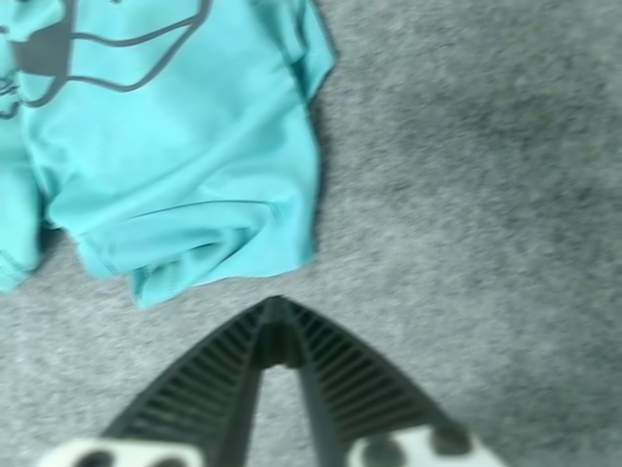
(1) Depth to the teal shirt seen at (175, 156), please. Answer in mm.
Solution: Approximately 209 mm.
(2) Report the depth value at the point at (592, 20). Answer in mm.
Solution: Approximately 208 mm.
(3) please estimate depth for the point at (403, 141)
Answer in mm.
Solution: Approximately 226 mm.
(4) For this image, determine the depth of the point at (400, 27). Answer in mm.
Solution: Approximately 217 mm.
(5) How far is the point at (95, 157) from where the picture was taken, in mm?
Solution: Approximately 216 mm.
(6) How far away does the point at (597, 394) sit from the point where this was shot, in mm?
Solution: Approximately 236 mm.
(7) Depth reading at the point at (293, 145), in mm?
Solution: Approximately 210 mm.
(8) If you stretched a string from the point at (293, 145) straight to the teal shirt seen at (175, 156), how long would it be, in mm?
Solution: Approximately 57 mm.
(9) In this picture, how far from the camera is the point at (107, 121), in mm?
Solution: Approximately 206 mm.
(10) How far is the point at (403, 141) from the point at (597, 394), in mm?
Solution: Approximately 171 mm.
